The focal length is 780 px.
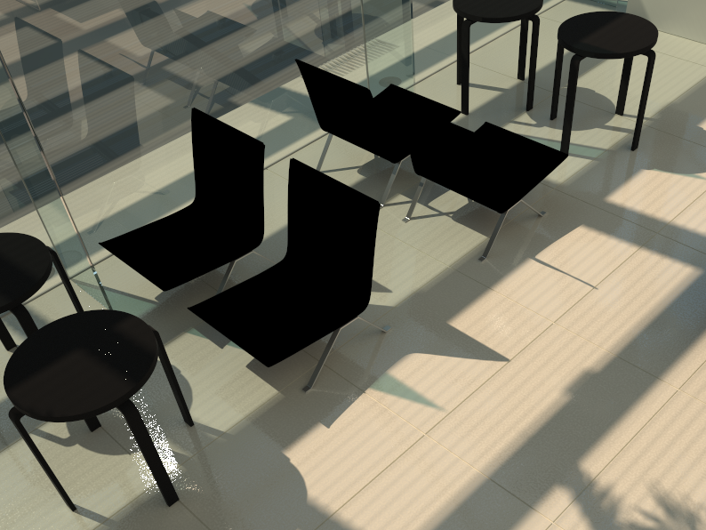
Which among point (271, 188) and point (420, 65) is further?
point (420, 65)

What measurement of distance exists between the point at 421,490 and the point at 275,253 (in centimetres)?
218

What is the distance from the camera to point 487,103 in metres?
6.65

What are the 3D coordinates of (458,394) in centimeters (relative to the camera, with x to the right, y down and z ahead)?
(58, 70, 418)

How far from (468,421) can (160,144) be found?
2842mm

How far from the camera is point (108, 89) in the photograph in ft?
16.5

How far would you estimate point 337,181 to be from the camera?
430cm

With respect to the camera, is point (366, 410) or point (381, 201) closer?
point (366, 410)

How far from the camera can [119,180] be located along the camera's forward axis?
17.4 ft

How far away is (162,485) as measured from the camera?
3675 mm

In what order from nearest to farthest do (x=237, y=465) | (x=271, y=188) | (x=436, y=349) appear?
(x=237, y=465)
(x=436, y=349)
(x=271, y=188)

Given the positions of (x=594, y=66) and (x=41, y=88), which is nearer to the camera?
(x=41, y=88)

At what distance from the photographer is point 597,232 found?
5188 mm

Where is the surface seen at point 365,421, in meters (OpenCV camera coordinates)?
(0.07, 0.83, 4.09)

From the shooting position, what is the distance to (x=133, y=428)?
3.40m

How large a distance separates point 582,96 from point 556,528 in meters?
4.18

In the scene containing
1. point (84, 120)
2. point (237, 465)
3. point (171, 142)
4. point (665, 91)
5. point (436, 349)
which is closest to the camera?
point (237, 465)

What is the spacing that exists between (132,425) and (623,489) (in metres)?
2.33

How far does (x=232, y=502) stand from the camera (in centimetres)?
375

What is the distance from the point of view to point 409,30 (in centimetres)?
599

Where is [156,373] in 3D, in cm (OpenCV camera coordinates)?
(-115, 63, 453)

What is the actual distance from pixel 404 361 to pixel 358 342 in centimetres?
32

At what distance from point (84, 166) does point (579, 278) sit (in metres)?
3.16
